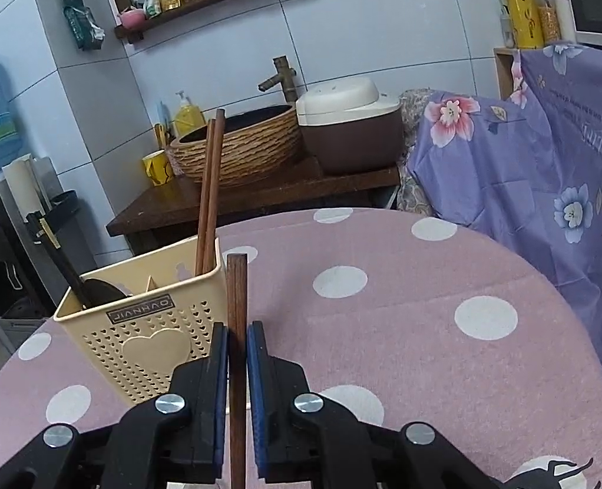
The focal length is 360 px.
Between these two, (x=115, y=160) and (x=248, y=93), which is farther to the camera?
(x=248, y=93)

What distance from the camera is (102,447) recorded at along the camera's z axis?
6.1 centimetres

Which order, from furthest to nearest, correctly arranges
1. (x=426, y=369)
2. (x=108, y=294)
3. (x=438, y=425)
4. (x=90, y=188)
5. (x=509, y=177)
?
(x=90, y=188)
(x=509, y=177)
(x=426, y=369)
(x=108, y=294)
(x=438, y=425)

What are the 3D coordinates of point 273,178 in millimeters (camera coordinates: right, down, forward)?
(-66, -162, 885)

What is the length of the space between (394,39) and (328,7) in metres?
0.237

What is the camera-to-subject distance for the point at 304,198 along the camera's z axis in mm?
828

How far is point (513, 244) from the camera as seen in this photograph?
2.258 ft

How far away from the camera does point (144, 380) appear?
0.903 ft

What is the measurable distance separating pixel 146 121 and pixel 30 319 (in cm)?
80.9

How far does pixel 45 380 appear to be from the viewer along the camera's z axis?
0.381 meters

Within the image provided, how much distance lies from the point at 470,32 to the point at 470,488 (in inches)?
51.90

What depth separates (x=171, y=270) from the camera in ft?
0.998

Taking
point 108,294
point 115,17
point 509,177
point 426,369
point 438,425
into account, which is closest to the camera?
point 438,425

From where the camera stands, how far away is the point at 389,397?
11.61 inches

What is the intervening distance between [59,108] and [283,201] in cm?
69.5

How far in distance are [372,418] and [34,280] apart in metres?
0.951

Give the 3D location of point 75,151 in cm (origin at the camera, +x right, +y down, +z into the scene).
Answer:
(-64.1, -27.5, 87.5)

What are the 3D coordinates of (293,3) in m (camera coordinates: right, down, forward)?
(0.009, -0.775, 0.989)

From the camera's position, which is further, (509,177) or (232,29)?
(232,29)

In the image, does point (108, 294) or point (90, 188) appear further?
point (90, 188)

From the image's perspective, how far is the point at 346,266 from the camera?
0.490 meters

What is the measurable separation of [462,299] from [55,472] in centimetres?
40.4

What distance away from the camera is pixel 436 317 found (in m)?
0.367
